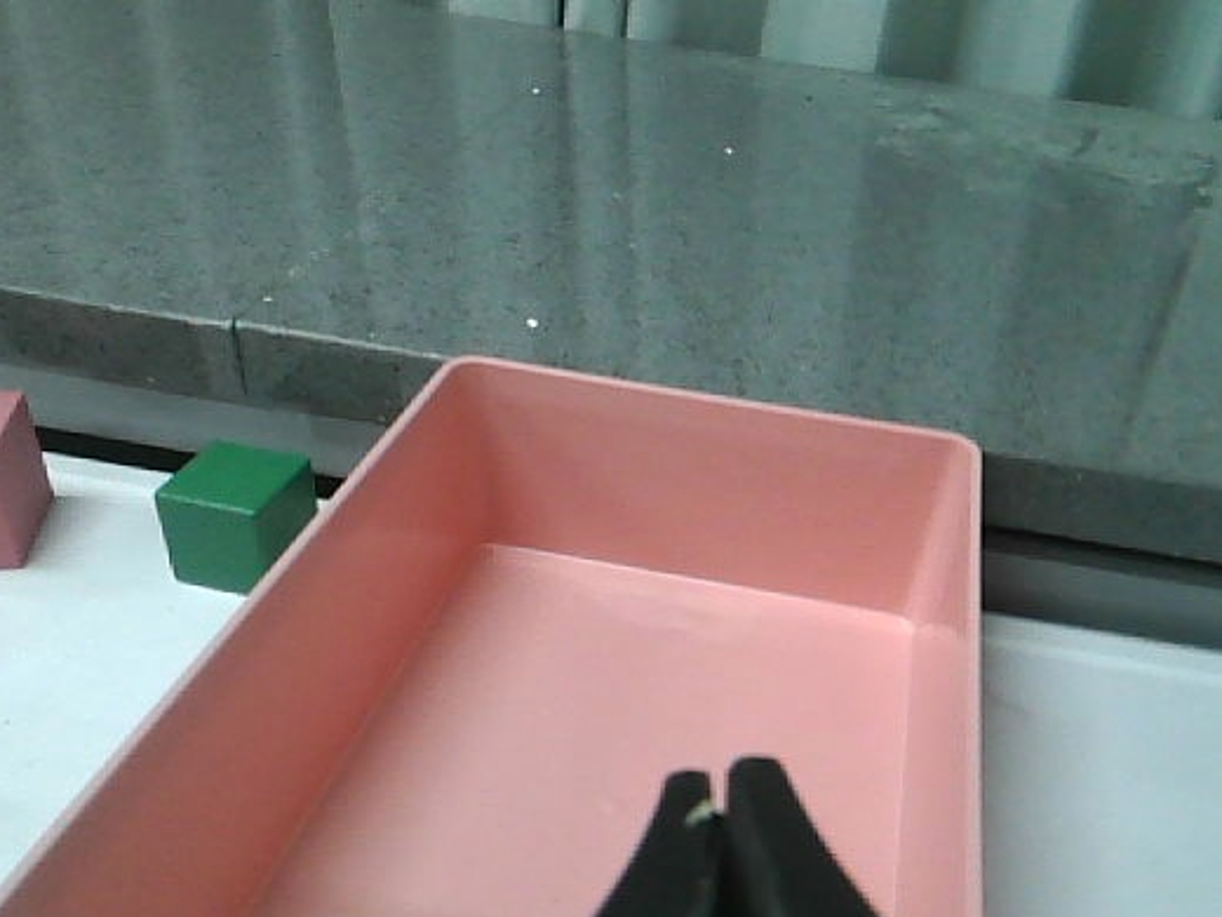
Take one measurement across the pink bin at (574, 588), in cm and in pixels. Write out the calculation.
Actual size ≈ 24.2 cm
Edges: (128, 744), (976, 744)
Size in pixels = 976 - 128 = 848 px
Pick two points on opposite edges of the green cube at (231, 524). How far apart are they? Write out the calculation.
Actual size ≈ 6.5 cm
Edges: (221, 589), (245, 448)
Size in pixels = sqrt((245 - 221)^2 + (589 - 448)^2) = 143 px
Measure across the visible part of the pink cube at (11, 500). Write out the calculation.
Actual size ≈ 8.0 cm
Edges: (11, 391), (11, 567)
Size in pixels = 567 - 391 = 176 px
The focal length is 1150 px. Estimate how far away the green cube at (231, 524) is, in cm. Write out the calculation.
Depth = focal length * actual size / size in pixels = 1150 * 6.5 / 143 = 52.3 cm
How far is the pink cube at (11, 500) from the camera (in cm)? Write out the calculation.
Depth = focal length * actual size / size in pixels = 1150 * 8.0 / 176 = 52.3 cm
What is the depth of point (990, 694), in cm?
50.4
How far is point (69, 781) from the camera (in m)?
0.43
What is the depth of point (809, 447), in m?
0.50
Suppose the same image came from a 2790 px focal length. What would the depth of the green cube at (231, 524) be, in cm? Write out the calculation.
Depth = focal length * actual size / size in pixels = 2790 * 6.5 / 143 = 126.8 cm
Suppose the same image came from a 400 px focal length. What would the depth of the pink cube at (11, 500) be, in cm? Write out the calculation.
Depth = focal length * actual size / size in pixels = 400 * 8.0 / 176 = 18.2 cm
